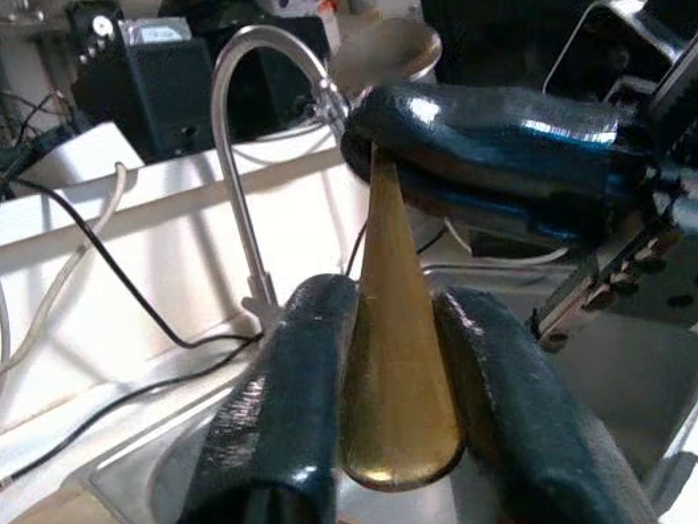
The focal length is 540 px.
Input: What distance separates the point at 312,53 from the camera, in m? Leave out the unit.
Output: 0.428
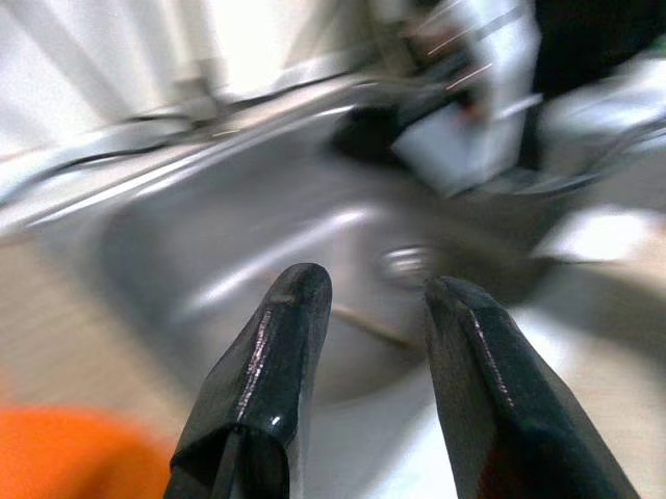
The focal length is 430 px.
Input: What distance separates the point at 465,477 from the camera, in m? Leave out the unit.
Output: 0.069
